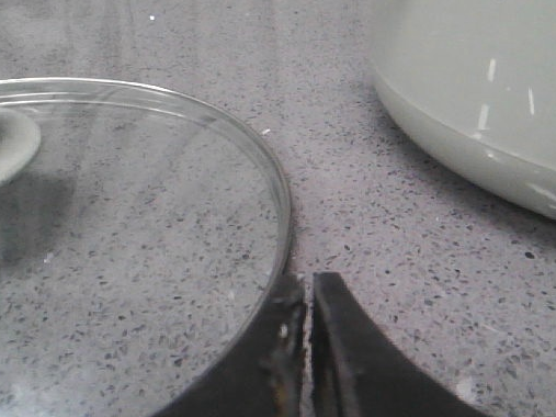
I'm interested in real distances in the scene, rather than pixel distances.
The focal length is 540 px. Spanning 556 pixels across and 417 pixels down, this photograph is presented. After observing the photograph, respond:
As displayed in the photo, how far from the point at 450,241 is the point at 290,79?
166 mm

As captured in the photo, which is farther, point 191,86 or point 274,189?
point 191,86

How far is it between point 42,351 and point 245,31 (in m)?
0.295

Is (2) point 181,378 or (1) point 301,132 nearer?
(2) point 181,378

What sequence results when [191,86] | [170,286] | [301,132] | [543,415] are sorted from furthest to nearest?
[191,86] → [301,132] → [170,286] → [543,415]

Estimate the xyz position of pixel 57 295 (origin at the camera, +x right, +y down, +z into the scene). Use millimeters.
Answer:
(-74, 29, 188)

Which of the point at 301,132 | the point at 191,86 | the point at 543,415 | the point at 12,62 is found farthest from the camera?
the point at 12,62

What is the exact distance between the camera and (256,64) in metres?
0.349

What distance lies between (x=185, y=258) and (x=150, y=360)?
0.044 metres

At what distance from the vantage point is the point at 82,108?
301 millimetres

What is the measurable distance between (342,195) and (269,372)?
0.526 ft

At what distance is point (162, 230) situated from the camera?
214 millimetres

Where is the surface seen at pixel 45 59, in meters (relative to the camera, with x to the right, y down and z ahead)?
(-0.150, -0.096, 0.357)

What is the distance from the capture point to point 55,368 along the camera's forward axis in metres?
0.165

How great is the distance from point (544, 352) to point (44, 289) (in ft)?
0.535

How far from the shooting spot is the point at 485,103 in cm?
17.9

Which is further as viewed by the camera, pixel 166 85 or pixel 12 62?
pixel 12 62

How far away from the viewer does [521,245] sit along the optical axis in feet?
0.665

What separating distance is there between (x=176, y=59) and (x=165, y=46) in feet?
0.085

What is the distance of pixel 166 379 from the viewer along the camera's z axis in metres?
0.161

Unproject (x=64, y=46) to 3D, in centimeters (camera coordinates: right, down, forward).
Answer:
(-14.5, -11.1, 37.5)

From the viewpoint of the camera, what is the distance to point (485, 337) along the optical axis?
6.64 inches

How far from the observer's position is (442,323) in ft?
0.570
